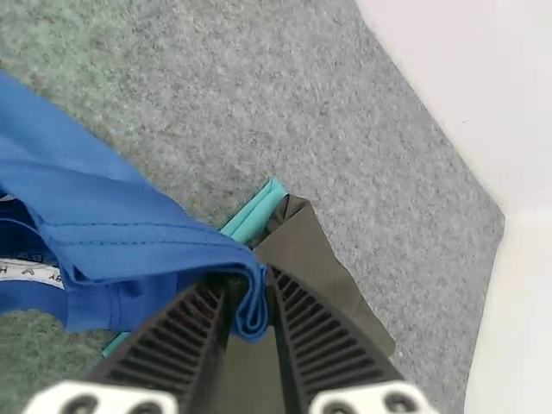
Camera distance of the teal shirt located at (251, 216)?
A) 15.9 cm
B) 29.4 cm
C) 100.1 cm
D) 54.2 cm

B

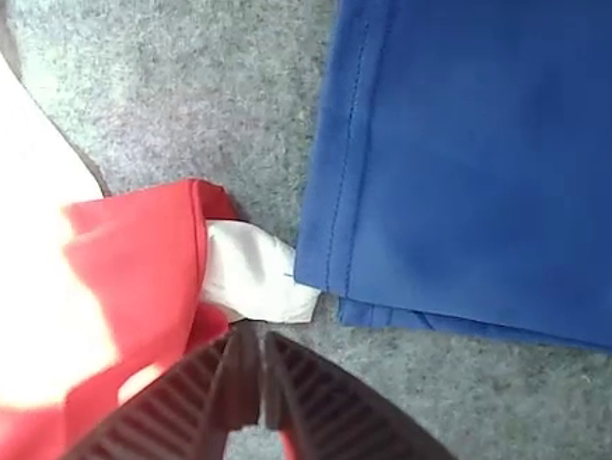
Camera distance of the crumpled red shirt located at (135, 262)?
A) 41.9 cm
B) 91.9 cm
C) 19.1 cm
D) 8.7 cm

C

